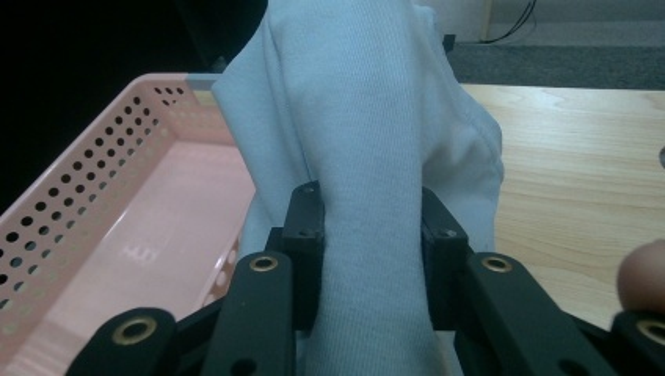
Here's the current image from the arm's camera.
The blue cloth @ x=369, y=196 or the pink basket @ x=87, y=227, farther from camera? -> the pink basket
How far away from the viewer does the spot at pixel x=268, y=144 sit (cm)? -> 13.3cm
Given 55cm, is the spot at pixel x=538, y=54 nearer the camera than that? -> no
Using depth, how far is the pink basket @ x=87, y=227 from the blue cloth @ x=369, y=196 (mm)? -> 344mm
